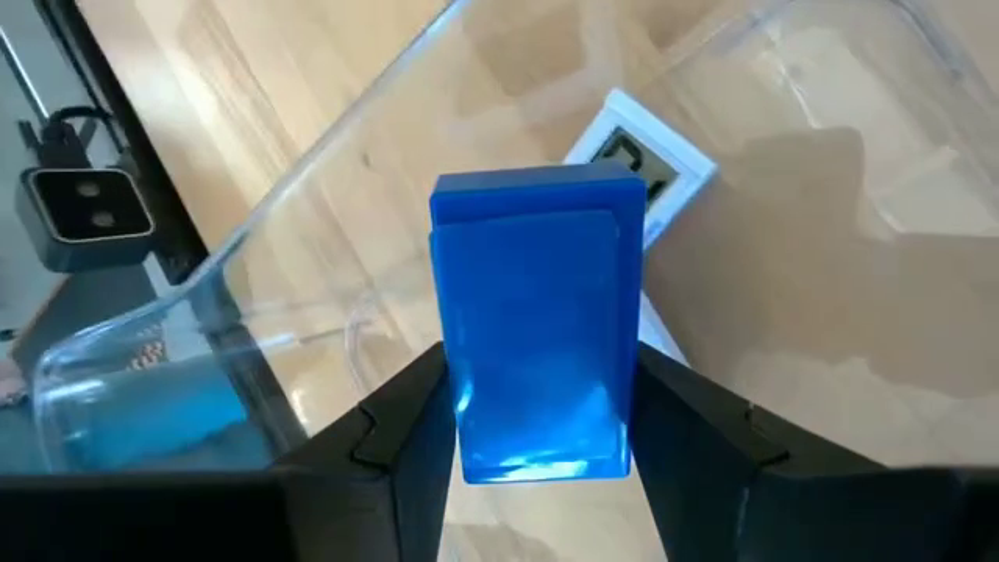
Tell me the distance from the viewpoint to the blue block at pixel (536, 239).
About 8.2cm.
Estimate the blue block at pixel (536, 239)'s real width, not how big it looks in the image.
About 3.3cm.
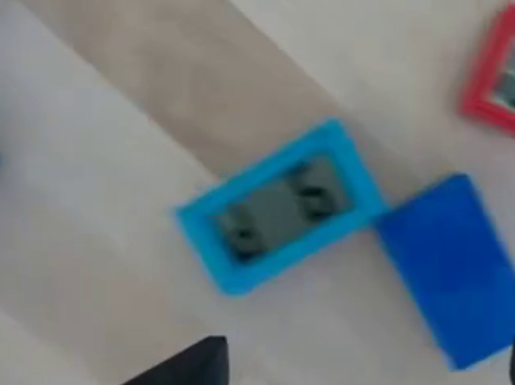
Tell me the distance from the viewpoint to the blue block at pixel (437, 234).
About 17.9cm.
